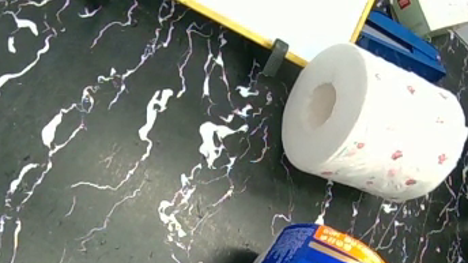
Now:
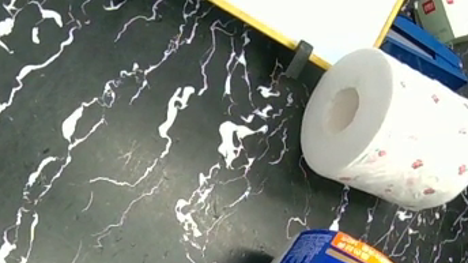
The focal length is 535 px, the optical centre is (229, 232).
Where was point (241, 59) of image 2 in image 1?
[218, 60]
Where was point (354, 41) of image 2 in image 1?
[330, 38]
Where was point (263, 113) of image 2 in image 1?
[242, 113]
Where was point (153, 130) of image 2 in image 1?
[133, 133]
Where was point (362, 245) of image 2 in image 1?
[344, 237]
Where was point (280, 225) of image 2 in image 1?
[265, 222]
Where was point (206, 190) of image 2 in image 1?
[188, 190]
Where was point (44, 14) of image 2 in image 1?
[19, 23]
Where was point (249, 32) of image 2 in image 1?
[225, 33]
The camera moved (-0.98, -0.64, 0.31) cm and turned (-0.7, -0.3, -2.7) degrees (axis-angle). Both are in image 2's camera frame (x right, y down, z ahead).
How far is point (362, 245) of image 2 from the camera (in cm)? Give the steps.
In image 1: (344, 237)
Lens distortion: small
With the camera's turn undone = (344, 237) rotated by (0.7, 0.3, 2.7) degrees = (347, 236)
Shift in x = 347 − 362 = -15 px
Pixels from centre = 347 − 229 = 118 px
Depth = (focal length × move right − pixels from centre × move ahead) ÷ shift = (535 × (-0.98) − 118 × 0.31) ÷ (-15) = (-524.3 − 36.58) ÷ (-15) = -560.88 ÷ (-15) = 37.4 cm
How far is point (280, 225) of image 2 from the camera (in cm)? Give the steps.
In image 1: (265, 222)
Lens distortion: small
With the camera's turn undone = (265, 222) rotated by (0.7, 0.3, 2.7) degrees = (268, 217)
Shift in x = 268 − 280 = -12 px
Pixels from centre = 268 − 229 = 39 px
Depth = (focal length × move right − pixels from centre × move ahead) ÷ shift = (535 × (-0.98) − 39 × 0.31) ÷ (-12) = (-524.3 − 12.09) ÷ (-12) = -536.39 ÷ (-12) = 44.7 cm
